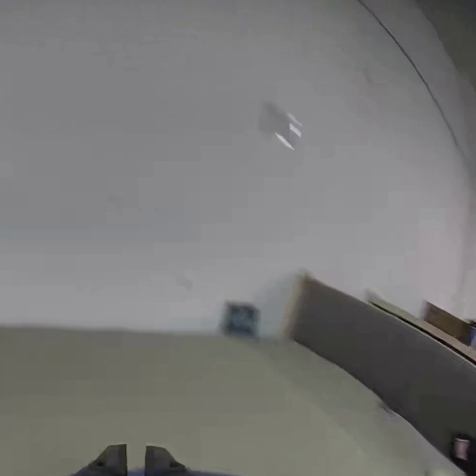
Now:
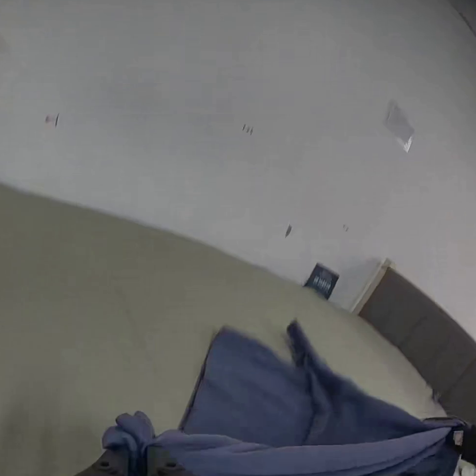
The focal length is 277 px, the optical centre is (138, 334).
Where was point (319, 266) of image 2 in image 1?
[229, 304]
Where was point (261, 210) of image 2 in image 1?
[153, 277]
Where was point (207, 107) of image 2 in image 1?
[71, 194]
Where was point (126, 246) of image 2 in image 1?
[13, 376]
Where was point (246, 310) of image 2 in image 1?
[130, 415]
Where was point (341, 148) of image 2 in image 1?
[221, 183]
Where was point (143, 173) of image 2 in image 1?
[28, 279]
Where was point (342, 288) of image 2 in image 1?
[264, 317]
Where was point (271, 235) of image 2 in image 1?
[171, 297]
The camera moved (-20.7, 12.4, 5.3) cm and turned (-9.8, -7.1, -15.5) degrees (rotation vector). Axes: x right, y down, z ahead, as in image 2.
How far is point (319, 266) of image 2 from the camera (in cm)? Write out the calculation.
Same point in image 1: (229, 304)
Lens distortion: too large to triangulate
Depth by eye ≈ 105.6 cm
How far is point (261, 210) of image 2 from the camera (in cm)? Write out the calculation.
Same point in image 1: (153, 277)
Lens distortion: too large to triangulate
Depth by eye ≈ 92.3 cm
